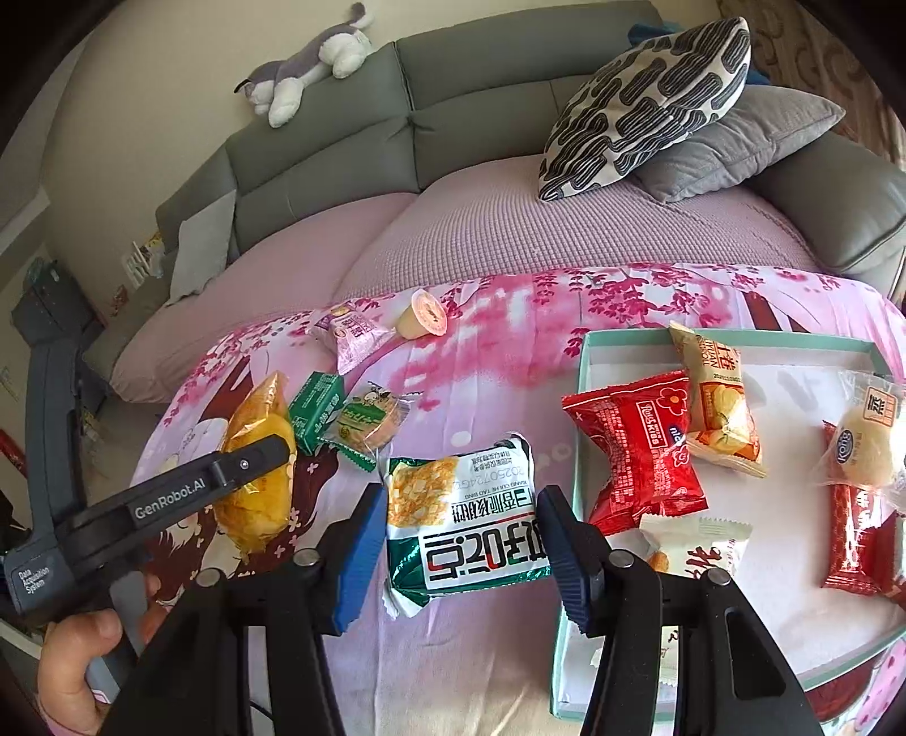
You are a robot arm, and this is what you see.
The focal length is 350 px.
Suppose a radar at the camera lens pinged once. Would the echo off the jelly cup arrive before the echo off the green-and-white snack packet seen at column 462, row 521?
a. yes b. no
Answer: b.
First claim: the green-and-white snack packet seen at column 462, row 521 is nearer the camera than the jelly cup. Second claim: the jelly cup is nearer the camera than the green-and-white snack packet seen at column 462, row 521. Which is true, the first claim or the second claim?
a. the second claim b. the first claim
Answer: b.
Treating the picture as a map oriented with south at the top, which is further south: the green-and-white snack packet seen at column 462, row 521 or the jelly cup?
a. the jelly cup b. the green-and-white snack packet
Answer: a.
